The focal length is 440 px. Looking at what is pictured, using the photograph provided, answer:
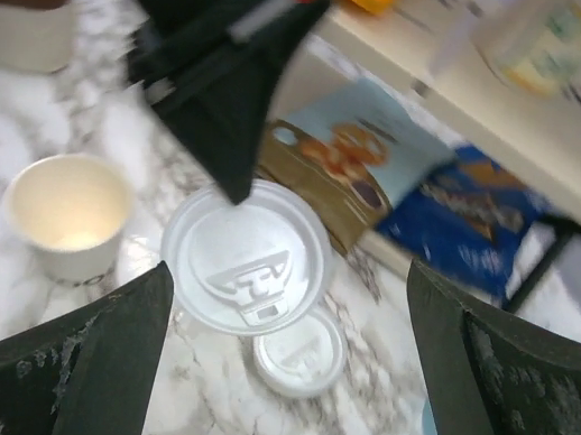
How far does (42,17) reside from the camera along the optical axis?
471 mm

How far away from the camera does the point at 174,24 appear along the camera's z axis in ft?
0.612

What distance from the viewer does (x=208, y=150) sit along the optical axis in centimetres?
23.2

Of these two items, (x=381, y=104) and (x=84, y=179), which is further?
(x=381, y=104)

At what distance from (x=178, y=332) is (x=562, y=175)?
0.376 metres

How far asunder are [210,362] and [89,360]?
0.348m

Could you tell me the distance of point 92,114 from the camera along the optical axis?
1.729ft

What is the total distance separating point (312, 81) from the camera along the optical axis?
0.644 metres

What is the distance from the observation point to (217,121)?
22.5 centimetres

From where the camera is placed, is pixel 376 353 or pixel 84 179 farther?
pixel 376 353

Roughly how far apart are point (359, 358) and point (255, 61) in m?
0.356

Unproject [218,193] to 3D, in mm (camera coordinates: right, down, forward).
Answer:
(-42, -14, 259)

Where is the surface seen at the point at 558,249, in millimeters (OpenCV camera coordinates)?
(316, 38, 505)

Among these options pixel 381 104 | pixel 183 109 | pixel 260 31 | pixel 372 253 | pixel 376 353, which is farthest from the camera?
pixel 381 104

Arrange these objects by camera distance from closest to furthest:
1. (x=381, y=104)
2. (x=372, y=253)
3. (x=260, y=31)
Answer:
1. (x=260, y=31)
2. (x=372, y=253)
3. (x=381, y=104)

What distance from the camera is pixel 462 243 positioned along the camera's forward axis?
49.7cm

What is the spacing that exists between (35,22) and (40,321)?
0.312 metres

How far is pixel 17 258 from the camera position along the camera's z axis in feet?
1.364

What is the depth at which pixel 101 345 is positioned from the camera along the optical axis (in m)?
0.097

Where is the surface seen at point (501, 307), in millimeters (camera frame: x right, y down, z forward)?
(246, 105, 501)

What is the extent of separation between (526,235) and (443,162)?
14.8 cm

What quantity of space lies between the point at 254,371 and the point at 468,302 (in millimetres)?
356

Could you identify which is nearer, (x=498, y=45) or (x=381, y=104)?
(x=498, y=45)
